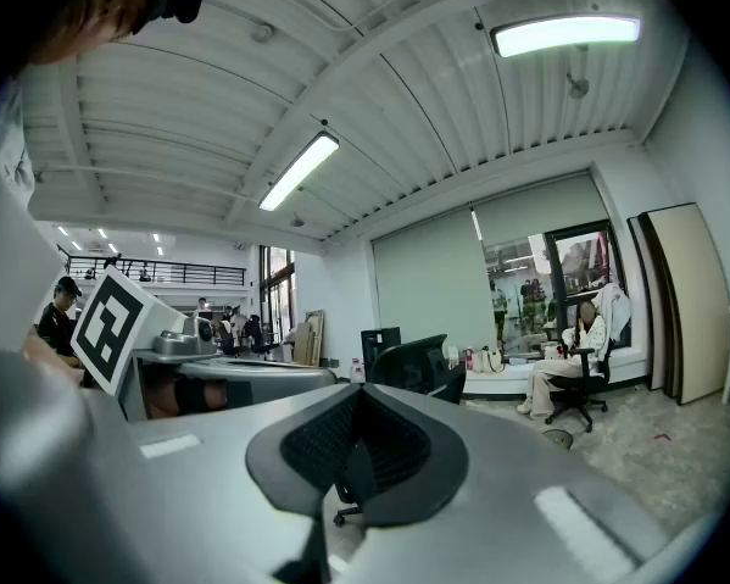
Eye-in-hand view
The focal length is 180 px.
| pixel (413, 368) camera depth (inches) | 22 |
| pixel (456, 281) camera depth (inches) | 94 |
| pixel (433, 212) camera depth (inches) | 100 |
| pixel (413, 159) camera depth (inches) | 73 |
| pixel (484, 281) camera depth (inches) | 85 |
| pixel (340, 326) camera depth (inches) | 135 |
